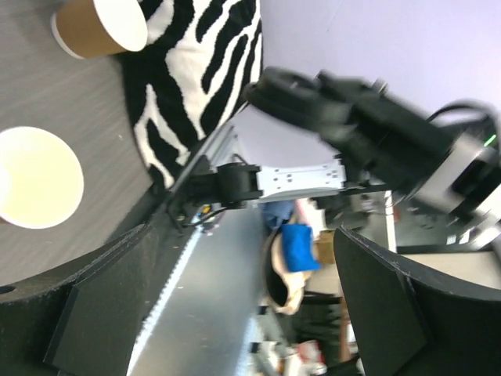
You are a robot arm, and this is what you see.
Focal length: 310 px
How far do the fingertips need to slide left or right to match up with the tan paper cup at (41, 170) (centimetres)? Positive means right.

-17.9

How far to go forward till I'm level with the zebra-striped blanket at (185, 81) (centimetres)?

37.7

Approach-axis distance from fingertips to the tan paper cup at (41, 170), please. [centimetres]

10.3

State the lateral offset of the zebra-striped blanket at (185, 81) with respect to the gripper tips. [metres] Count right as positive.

-0.102

